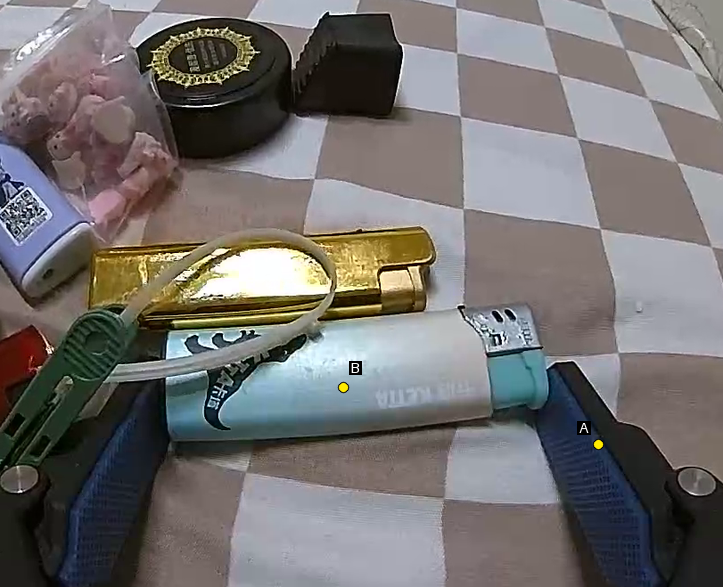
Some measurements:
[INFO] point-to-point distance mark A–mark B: 47 mm.
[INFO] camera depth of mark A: 86 mm.
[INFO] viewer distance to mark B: 101 mm.
